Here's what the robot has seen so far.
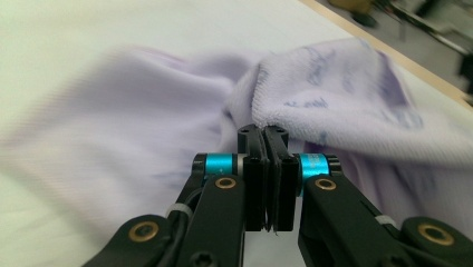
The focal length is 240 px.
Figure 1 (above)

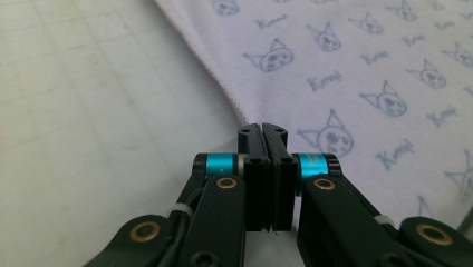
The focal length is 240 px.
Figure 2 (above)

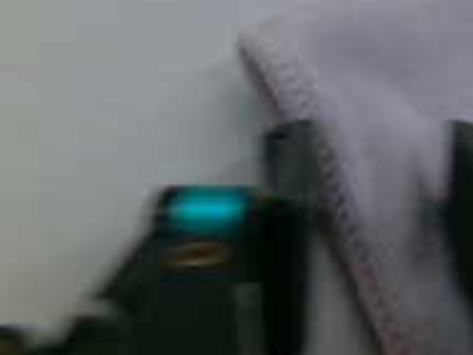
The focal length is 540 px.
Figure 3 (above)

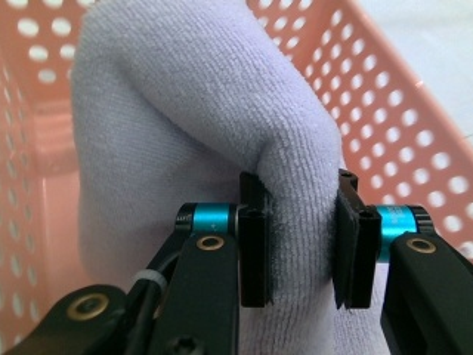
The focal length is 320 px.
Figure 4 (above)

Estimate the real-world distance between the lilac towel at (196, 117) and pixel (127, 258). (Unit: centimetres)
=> 6.3 cm
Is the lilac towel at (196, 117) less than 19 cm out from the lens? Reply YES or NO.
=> YES
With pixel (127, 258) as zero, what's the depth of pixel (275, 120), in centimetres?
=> -4.0 cm
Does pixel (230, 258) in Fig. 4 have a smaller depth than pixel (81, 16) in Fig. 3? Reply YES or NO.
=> YES
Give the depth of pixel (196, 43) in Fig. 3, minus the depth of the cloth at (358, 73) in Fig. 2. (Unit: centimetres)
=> -3.5 cm
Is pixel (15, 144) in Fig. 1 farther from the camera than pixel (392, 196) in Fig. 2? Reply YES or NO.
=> YES
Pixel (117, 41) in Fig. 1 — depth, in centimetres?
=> 20.8 cm
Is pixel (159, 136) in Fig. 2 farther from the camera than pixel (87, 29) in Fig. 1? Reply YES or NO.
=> NO
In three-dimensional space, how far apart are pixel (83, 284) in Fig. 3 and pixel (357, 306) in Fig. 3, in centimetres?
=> 5.0 cm
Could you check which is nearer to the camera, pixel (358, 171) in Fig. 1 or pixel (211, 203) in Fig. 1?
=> pixel (211, 203) in Fig. 1
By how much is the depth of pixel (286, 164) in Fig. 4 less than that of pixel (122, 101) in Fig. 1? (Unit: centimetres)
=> 8.7 cm
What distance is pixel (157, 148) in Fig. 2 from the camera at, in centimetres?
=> 10.9 cm
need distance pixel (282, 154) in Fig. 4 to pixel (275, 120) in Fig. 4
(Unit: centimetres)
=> 0.9 cm
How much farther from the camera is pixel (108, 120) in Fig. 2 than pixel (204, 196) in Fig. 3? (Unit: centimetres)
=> 3.3 cm
